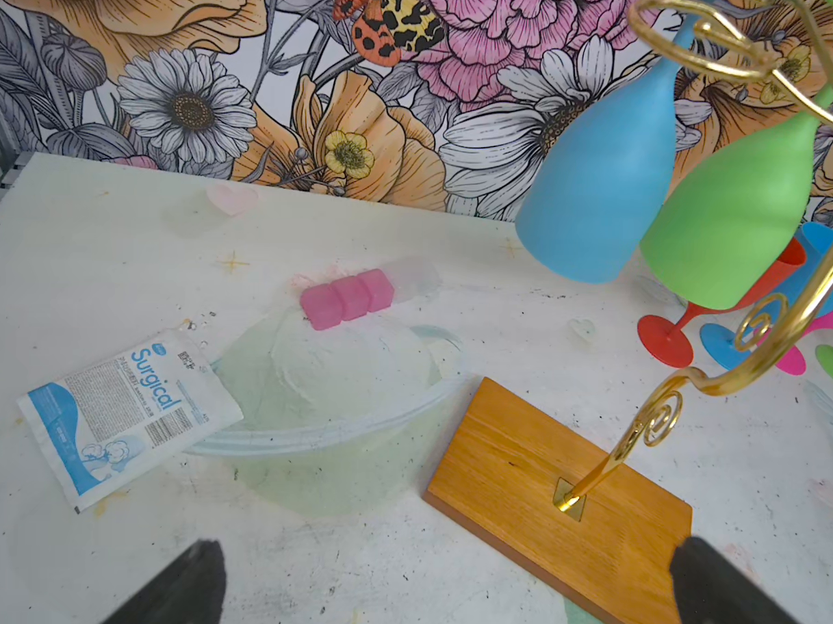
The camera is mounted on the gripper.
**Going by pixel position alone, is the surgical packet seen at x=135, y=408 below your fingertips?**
No.

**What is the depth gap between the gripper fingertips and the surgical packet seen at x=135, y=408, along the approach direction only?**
Close to 20.9 cm.

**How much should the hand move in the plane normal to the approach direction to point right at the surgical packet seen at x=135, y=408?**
You'd move 23.2 cm to the left and 12.6 cm down.

